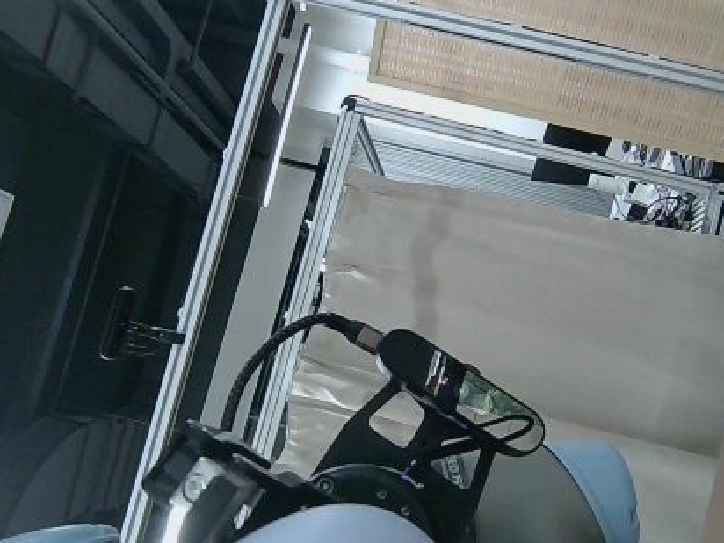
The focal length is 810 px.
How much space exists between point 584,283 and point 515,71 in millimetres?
521

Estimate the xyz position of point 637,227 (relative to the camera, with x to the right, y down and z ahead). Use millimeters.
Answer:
(651, -105, 1882)

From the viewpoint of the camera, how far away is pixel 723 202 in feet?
6.23

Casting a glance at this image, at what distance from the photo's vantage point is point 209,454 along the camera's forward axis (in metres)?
0.30

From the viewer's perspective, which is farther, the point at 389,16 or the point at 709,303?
the point at 709,303

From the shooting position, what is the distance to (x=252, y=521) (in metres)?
0.27

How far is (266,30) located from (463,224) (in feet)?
2.35

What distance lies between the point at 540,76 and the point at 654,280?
543 mm

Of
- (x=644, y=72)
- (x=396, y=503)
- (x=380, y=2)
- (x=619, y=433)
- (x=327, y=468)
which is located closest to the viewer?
(x=396, y=503)

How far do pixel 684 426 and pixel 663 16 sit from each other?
0.91 metres

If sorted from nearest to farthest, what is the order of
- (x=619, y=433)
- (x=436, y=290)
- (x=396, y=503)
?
(x=396, y=503) < (x=619, y=433) < (x=436, y=290)

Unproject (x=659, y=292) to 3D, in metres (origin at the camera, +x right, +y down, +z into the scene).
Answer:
(0.692, 0.048, 1.838)

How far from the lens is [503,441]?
1.264 feet

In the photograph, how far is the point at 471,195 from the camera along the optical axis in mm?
1993

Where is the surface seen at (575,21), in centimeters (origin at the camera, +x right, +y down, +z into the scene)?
(47.7, -55.7, 180.1)

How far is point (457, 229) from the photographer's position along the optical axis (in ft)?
6.49

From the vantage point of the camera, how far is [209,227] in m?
1.40

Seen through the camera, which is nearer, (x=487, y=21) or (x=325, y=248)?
(x=487, y=21)

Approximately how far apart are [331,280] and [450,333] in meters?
0.32

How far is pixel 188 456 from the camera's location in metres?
0.30

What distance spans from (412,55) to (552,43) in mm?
605

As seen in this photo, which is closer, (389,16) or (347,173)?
(389,16)

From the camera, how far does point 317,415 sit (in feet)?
6.41
